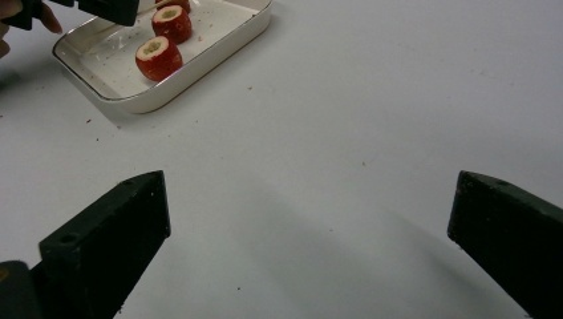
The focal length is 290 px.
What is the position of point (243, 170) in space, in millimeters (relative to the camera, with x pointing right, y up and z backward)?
(-19, -6, -149)

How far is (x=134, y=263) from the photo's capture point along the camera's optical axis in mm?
71

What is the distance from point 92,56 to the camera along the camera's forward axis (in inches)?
9.86

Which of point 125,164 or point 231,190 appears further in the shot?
point 125,164

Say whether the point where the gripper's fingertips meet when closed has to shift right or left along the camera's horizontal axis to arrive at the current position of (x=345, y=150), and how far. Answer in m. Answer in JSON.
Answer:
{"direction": "right", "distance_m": 0.024}

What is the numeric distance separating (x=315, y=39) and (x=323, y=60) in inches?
1.04

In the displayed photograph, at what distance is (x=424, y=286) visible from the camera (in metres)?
0.102

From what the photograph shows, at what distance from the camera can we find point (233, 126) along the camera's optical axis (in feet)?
0.556

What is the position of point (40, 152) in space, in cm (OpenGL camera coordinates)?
(-15.9, 0.5, -18.9)

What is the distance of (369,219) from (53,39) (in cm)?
35.6

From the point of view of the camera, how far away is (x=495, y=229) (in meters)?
0.072

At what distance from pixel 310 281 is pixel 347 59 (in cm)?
13.9

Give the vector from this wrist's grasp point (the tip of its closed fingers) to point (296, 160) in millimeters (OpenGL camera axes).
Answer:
(-1, 6, -34)

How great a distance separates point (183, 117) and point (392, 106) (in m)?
0.125

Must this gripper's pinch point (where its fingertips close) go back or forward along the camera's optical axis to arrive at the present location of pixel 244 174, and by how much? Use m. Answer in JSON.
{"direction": "forward", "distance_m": 0.035}

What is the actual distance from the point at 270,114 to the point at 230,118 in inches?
0.97

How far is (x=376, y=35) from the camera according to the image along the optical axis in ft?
0.647

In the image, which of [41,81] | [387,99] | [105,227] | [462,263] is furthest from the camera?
[41,81]

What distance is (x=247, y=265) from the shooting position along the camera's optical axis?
119 mm

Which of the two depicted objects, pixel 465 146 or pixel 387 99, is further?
pixel 387 99

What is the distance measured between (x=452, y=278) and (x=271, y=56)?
0.168m

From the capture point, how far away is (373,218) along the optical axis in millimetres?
120

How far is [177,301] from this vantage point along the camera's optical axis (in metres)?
0.115

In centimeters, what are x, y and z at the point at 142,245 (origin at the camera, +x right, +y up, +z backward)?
(-3.6, -2.2, -7.4)

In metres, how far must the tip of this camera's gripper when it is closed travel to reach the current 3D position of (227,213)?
0.045

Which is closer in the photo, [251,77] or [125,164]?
[125,164]

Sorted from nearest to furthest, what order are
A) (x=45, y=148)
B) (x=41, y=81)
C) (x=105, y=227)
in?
(x=105, y=227)
(x=45, y=148)
(x=41, y=81)
